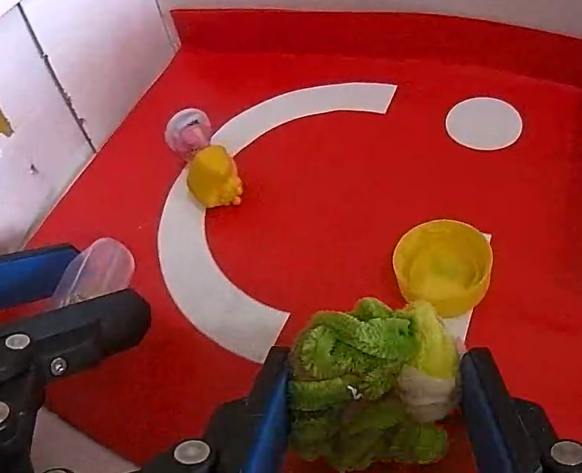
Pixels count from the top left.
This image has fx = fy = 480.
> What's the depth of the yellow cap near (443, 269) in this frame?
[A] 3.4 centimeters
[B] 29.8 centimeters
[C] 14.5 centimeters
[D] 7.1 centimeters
C
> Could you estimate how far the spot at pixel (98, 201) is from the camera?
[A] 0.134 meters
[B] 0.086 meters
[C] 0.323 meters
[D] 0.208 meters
D
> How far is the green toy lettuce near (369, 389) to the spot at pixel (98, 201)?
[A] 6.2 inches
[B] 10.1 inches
A
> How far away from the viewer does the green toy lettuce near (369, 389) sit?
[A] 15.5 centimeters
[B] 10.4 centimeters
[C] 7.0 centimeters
B
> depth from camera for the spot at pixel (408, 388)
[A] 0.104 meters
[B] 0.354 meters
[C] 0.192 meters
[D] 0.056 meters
A
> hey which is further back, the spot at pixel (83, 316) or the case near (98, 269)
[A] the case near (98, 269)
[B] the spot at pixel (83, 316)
A
